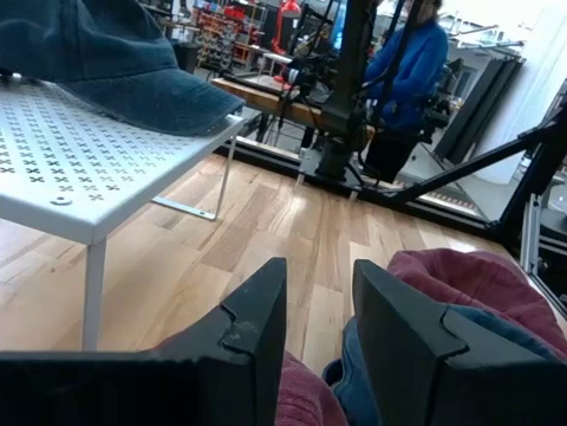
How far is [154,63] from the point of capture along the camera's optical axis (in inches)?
14.11

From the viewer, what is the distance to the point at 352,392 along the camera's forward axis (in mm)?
228

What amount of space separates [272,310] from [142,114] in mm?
299

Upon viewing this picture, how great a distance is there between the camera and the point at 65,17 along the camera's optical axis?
30.3cm

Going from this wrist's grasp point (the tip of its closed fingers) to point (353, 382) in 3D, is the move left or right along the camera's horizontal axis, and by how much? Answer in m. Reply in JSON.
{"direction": "right", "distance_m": 0.031}

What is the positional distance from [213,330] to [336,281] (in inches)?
15.85

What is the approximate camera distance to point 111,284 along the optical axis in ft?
1.127

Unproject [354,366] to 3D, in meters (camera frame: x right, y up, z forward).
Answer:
(0.045, -0.096, 0.239)

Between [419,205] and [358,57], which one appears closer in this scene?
[358,57]

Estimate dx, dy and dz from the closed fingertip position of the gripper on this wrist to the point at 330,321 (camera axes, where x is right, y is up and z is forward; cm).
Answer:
(3.5, -8.9, 27.4)

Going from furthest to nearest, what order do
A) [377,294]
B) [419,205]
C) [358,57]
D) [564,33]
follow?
[564,33], [419,205], [358,57], [377,294]

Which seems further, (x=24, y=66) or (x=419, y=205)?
(x=419, y=205)

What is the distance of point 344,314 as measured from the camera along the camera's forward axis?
400 millimetres

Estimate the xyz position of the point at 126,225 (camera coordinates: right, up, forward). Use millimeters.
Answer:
(-179, -14, 440)

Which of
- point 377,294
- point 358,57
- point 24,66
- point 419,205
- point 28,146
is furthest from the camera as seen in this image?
point 419,205

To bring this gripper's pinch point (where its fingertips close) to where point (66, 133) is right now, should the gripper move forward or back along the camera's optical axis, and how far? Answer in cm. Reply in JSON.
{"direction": "forward", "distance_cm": 15.5}

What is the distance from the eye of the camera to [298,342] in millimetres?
342

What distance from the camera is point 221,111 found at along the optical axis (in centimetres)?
36.2

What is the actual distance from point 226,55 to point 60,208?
423.1 centimetres

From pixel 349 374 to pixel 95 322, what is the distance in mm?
153

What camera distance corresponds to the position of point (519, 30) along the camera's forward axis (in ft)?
10.561

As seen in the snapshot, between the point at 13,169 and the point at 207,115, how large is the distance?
18.1cm

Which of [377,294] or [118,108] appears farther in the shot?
[118,108]

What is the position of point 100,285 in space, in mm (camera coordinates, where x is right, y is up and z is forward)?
(-95, -38, 200)

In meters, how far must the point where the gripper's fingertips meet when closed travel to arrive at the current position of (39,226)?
0.139

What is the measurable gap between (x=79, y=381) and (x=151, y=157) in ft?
0.809

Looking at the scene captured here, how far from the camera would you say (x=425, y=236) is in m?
0.685
